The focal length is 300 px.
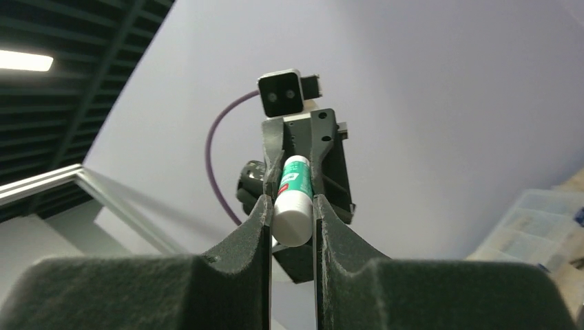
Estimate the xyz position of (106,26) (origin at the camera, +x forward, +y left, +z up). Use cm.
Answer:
(303.8, 196.6, 146.9)

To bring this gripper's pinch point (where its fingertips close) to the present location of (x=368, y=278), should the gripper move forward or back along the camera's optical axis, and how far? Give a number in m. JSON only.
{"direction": "back", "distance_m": 0.105}

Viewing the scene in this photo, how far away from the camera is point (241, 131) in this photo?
2.523 feet

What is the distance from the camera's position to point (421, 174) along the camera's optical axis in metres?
0.707

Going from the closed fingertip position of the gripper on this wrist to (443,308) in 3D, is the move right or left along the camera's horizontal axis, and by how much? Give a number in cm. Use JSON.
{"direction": "right", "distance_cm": 1.7}

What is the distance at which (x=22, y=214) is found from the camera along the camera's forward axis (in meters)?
3.446

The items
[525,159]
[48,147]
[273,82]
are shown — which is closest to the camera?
[273,82]

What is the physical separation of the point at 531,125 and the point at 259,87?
2.074ft

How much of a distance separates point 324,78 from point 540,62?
1.452 feet

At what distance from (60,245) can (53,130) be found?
1346 mm

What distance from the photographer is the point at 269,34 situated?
2.270 feet

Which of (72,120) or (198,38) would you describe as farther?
(72,120)

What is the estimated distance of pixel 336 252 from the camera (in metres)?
0.085

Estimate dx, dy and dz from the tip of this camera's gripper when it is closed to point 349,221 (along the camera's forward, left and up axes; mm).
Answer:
(112, -47, -20)

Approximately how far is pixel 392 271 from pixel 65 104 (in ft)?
13.206

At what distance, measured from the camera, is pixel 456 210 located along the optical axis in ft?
2.338

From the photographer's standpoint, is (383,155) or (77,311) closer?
(77,311)

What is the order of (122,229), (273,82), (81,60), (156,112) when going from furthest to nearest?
(81,60) > (122,229) > (156,112) > (273,82)

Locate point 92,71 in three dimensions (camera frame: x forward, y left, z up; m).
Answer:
(3.192, 2.213, 1.052)

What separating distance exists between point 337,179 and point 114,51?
374.3cm

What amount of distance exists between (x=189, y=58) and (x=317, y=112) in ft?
1.945

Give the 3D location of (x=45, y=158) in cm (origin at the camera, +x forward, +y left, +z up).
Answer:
(330.2, 282.3, 11.9)

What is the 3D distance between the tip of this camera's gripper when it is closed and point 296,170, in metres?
0.038

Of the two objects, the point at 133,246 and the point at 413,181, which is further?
the point at 133,246

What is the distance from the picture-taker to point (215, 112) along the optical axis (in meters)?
0.769

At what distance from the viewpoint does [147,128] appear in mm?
821

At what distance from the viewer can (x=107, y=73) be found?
3.270 m
